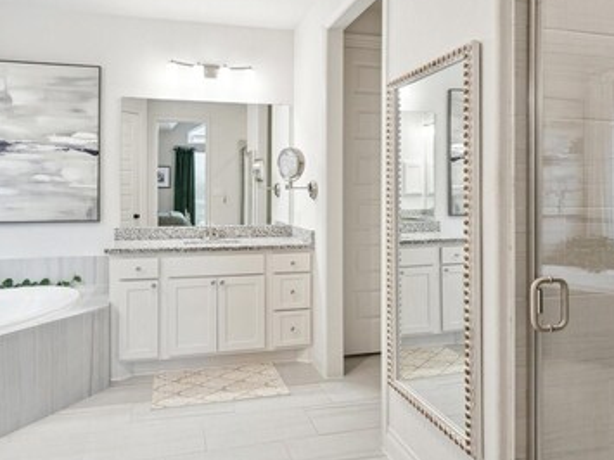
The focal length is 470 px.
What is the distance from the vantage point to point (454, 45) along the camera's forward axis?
174cm

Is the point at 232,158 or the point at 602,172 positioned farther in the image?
the point at 232,158

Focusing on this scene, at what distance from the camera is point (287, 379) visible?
3.30m

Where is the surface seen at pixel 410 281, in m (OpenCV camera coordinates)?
(0.45, 0.21, 2.21)

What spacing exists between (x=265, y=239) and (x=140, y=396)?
1.41 meters

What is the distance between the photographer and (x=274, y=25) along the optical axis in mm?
3662

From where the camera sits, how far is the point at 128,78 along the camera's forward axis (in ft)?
11.2

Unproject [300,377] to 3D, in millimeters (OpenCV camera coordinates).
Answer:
(-66, 980, 3344)

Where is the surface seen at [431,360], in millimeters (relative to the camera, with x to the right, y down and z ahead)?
(495, 517, 2057)

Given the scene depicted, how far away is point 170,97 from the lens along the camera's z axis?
11.6 ft

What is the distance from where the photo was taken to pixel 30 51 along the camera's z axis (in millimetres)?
3168

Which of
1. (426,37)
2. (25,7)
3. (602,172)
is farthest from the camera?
(25,7)

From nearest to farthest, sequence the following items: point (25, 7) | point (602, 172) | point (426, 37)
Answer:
1. point (602, 172)
2. point (426, 37)
3. point (25, 7)

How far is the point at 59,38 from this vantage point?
3.23m

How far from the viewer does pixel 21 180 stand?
10.6 feet

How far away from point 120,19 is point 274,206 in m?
1.90

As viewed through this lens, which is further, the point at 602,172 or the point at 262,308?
the point at 262,308

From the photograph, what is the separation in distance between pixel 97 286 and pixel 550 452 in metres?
2.92

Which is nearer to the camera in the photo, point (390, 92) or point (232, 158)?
point (390, 92)

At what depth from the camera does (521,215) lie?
160 cm

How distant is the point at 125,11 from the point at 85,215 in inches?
61.4

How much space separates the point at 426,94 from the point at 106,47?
2587 mm

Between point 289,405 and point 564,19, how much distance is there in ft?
7.82
